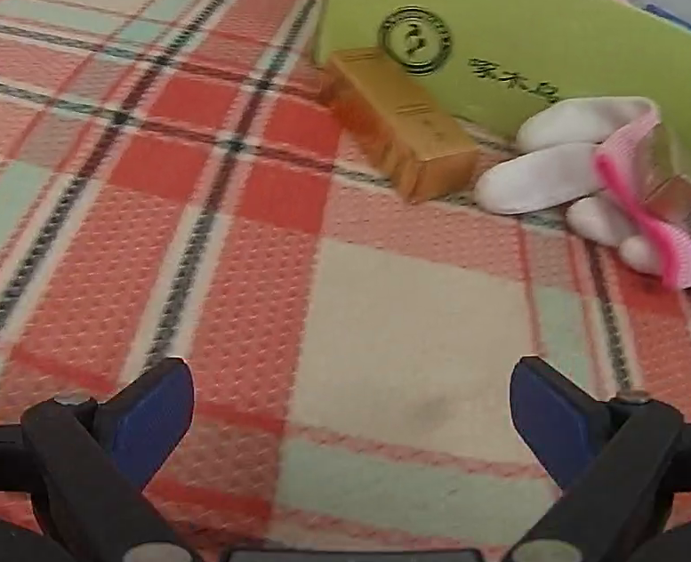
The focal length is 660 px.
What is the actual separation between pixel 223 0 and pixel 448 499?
30.4 centimetres

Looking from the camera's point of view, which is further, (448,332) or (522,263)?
(522,263)

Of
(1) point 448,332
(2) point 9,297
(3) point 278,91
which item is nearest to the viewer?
(2) point 9,297

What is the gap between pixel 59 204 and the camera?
22.0 cm

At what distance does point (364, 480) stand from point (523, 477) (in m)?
0.048

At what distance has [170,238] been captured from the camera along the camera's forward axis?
0.735ft

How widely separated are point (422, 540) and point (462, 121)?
215mm

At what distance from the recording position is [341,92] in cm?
28.6

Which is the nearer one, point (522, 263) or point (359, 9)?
point (522, 263)

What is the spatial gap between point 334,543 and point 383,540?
13 millimetres

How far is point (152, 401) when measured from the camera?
119 millimetres

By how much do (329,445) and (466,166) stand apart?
135 mm

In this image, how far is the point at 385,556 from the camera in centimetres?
6.4

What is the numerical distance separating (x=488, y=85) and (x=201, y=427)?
21.3cm

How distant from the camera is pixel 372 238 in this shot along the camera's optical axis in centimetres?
24.6

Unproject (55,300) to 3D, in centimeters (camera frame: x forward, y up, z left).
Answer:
(19.3, -0.8, 9.0)

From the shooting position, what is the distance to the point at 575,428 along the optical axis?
110mm

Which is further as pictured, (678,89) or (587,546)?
(678,89)

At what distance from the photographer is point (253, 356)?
7.83 inches

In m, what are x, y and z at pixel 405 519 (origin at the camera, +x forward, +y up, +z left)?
(0.170, -0.065, -0.016)

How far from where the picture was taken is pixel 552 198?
269 millimetres

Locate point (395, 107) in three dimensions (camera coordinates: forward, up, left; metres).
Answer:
(0.269, 0.072, -0.021)

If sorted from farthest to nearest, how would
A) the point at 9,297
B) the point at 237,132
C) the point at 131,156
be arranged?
the point at 237,132
the point at 131,156
the point at 9,297
